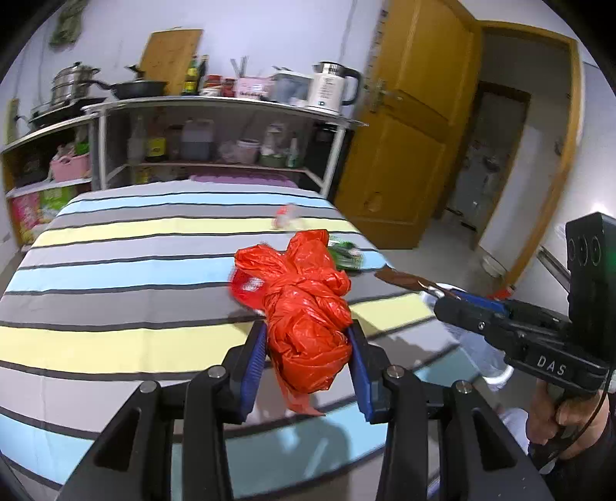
Q1. Does the surface at column 173, row 177 or the surface at column 119, row 391 sit farther from the camera?
A1. My answer is the surface at column 173, row 177.

Q2. I want to know how far the surface at column 382, row 207 is from the camera.
A2. Somewhere near 130.5cm.

Q3. How far does the surface at column 415, row 178 sit from the surface at column 119, row 391?
A3. approx 152.6cm

